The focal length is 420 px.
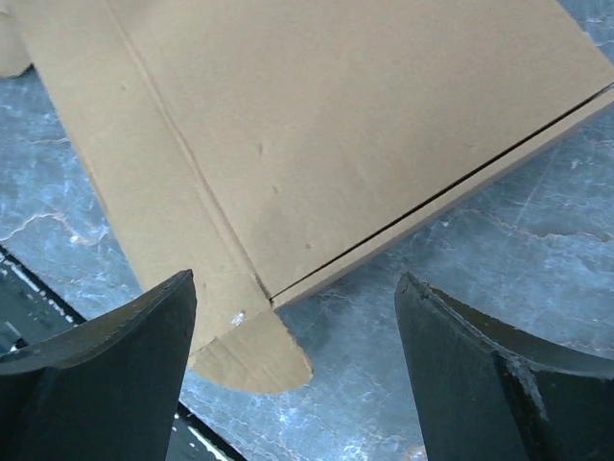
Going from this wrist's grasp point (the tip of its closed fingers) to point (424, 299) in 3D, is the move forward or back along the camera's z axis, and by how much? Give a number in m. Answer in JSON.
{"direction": "back", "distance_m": 0.033}

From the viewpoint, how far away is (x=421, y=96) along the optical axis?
0.638 feet

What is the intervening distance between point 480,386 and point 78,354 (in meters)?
0.076

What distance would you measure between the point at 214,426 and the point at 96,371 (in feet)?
0.732

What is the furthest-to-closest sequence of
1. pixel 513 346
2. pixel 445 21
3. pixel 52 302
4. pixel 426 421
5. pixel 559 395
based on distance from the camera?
pixel 52 302 > pixel 445 21 > pixel 426 421 > pixel 513 346 > pixel 559 395

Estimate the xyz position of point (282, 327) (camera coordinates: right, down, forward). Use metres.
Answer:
(-0.012, 0.048, 0.209)

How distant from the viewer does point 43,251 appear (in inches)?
12.58

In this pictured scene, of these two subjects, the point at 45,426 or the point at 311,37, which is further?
the point at 311,37

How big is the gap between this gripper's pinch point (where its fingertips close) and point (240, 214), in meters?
0.074

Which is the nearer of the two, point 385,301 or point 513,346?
point 513,346

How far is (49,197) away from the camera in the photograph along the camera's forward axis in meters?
0.322

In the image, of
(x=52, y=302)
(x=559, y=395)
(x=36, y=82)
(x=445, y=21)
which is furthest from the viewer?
(x=36, y=82)

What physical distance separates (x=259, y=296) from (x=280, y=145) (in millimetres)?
76

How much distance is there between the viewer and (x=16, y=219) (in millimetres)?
329

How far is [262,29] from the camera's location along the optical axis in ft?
0.717

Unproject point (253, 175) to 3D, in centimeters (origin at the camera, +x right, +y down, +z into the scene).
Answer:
(-2.7, -2.8, 21.2)

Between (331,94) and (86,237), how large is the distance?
219 mm

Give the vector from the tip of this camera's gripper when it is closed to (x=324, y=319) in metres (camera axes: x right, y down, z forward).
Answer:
(0.015, 0.038, 0.110)

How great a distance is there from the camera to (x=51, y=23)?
0.834 feet

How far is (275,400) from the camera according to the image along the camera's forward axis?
0.263m

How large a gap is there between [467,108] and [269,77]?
0.099 metres

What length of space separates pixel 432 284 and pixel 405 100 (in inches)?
4.28

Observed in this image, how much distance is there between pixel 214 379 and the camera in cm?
21.9

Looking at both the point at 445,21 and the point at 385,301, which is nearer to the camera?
the point at 445,21

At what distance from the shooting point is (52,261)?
1.038ft

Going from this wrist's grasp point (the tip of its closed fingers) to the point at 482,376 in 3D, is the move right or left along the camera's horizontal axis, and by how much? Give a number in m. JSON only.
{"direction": "right", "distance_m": 0.038}

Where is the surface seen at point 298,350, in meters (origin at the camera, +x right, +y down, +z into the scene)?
(-0.004, 0.062, 0.214)
